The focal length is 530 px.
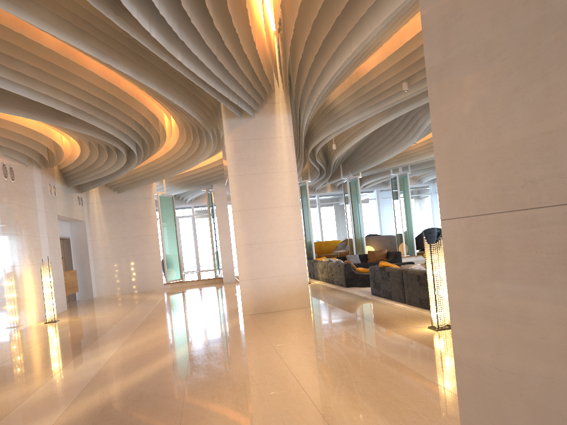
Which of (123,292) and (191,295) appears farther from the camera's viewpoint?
(123,292)

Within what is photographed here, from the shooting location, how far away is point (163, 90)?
782 centimetres

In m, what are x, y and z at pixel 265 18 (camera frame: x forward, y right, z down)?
(7.96, -0.26, -2.82)

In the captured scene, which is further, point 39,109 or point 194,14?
point 39,109

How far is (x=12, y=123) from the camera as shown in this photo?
10.3 meters

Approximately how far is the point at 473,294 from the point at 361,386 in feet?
11.0

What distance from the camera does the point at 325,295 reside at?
11277 millimetres

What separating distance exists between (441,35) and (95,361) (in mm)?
6365

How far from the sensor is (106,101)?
28.6 feet

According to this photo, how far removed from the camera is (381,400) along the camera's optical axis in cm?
383

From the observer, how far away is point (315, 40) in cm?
713

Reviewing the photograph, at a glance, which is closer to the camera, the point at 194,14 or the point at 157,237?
the point at 194,14

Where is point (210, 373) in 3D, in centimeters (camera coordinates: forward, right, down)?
(524, -73, 161)

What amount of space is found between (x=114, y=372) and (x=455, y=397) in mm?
3730

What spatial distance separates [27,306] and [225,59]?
288 inches

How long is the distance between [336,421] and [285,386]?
3.49 feet

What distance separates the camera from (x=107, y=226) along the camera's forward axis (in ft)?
61.4

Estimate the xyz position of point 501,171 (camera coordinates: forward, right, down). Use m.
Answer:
(0.99, 0.41, -0.08)

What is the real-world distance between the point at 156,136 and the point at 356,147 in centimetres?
626

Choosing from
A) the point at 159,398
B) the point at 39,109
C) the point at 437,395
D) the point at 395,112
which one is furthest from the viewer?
the point at 395,112

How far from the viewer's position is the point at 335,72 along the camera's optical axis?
7.51 meters

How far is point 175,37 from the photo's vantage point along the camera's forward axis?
21.1ft

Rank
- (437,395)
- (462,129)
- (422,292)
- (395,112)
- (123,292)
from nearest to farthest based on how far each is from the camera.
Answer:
(462,129)
(437,395)
(422,292)
(395,112)
(123,292)
